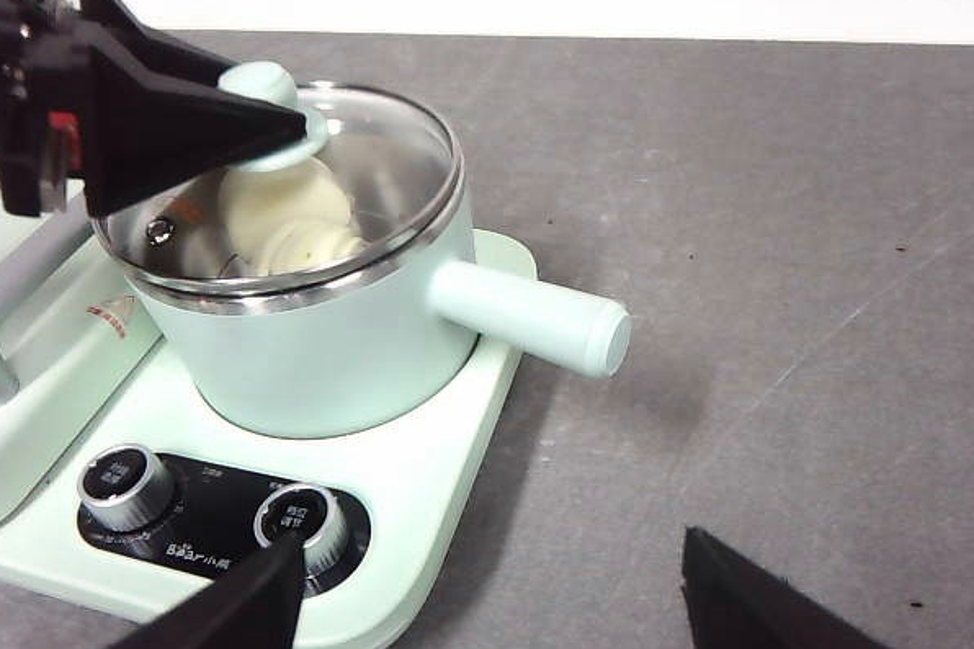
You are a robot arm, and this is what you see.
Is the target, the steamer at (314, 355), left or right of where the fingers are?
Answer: Left.
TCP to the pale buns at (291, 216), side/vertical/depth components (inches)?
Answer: 4 inches left, 1 inch up, 10 inches forward.
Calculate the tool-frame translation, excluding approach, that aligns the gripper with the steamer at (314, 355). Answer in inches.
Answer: Go 3 inches left and 1 inch down.
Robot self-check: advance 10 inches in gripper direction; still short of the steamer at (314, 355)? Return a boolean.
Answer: False
